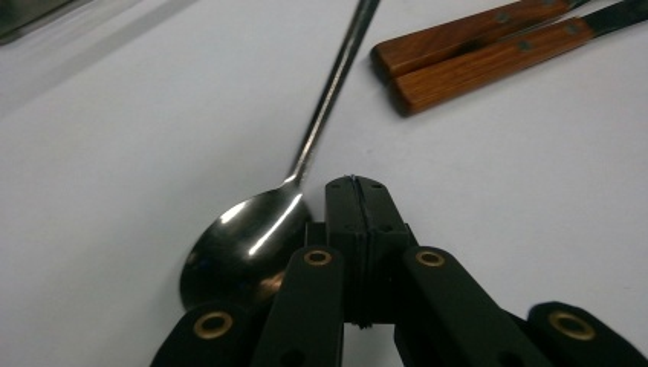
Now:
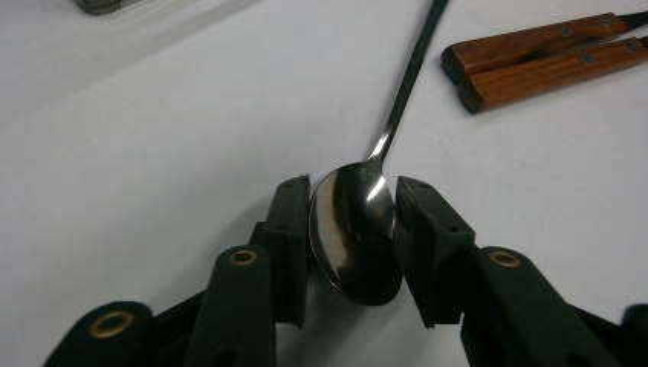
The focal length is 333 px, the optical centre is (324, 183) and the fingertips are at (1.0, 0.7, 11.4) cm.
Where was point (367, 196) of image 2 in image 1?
[279, 221]
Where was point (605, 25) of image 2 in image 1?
[545, 6]
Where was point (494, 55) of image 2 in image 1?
[423, 52]
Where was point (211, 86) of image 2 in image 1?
[122, 114]
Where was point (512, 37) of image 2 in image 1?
[444, 29]
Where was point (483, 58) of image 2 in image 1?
[411, 57]
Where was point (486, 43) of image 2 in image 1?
[415, 39]
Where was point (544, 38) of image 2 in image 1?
[479, 28]
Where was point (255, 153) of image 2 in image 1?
[169, 185]
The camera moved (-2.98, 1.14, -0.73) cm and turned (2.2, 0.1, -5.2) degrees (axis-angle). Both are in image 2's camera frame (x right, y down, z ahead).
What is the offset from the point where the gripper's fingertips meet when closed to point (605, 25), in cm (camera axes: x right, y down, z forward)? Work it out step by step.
Same point in image 1: (545, 6)
Lens distortion: small
Corrected for the turn = (545, 6) rotated by (-2.2, -0.1, 5.2) degrees = (554, 42)
Parallax in x = 554 - 605 = -51 px
Pixels from centre = 554 - 324 = 230 px
Depth = (focal length * move right - pixels from centre * move ahead) / parallax = (333 * (-2.98) - 230 * (-0.73)) / (-51) = (-992.34 - (-167.9)) / (-51) = -824.44 / (-51) = 16.2 cm
Right of the camera: about 13.9 cm
Down from the camera: about -7.8 cm
Offset = (right, down, depth) - fingertips = (13.9, -7.8, 16.2) - (1.0, 0.7, 11.4) = (12.9, -8.5, 4.8) cm
Between the fingers? no
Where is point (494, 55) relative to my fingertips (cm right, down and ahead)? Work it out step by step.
Same point in image 1: (423, 52)
Lens distortion: small
Corrected for the turn = (423, 52) rotated by (-2.2, -0.1, 5.2) degrees = (432, 76)
Parallax in x = 432 - 494 = -62 px
Pixels from centre = 432 - 324 = 108 px
Depth = (focal length * move right - pixels from centre * move ahead) / parallax = (333 * (-2.98) - 108 * (-0.73)) / (-62) = (-992.34 - (-78.84)) / (-62) = -913.5 / (-62) = 14.7 cm
Right of the camera = (x - centre x) * depth / focal length = (494 - 324) * 14.7 / 333 = 7.5 cm
Down from the camera = (y - centre y) * depth / focal length = (55 - 183) * 14.7 / 333 = -5.7 cm
Offset = (right, down, depth) - fingertips = (7.5, -5.7, 14.7) - (1.0, 0.7, 11.4) = (6.5, -6.4, 3.3) cm
Between the fingers? no
